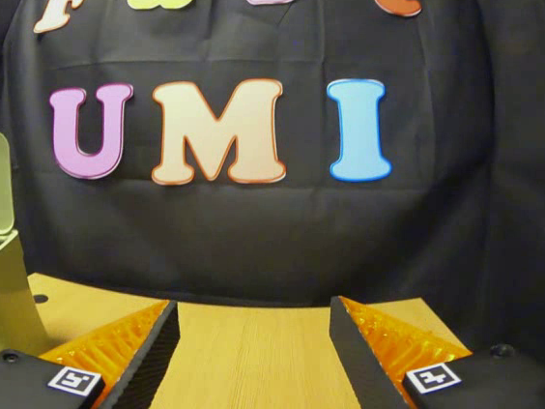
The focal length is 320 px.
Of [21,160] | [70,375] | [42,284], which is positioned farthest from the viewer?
[21,160]

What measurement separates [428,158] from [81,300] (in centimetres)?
94.7

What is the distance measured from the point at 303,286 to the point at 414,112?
58.4 cm

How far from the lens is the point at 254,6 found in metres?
0.763

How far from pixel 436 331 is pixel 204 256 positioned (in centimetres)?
58.4

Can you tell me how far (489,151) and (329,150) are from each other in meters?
0.489

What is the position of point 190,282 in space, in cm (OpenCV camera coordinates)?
(-21.6, 24.1, 81.4)

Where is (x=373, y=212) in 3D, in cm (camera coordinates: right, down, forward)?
(24.8, 2.2, 75.4)

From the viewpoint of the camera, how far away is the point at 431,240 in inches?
31.09

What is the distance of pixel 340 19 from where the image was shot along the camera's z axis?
743 millimetres

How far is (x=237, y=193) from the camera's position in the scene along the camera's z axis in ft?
2.505

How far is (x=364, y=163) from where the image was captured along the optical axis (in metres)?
0.744

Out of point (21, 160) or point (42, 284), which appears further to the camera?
point (21, 160)

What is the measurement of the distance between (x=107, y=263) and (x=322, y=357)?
648 mm

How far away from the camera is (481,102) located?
2.415 feet

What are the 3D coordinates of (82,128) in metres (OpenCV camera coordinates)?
(-0.538, -0.243, 0.765)

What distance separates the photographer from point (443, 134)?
735 millimetres

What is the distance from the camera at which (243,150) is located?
2.474ft

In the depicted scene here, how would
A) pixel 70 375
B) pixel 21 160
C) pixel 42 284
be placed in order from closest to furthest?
pixel 70 375 < pixel 42 284 < pixel 21 160

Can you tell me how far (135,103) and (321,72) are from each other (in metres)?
0.500

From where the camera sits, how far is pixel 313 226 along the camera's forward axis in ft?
2.509

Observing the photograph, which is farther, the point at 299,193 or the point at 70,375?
the point at 299,193

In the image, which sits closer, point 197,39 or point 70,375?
point 70,375
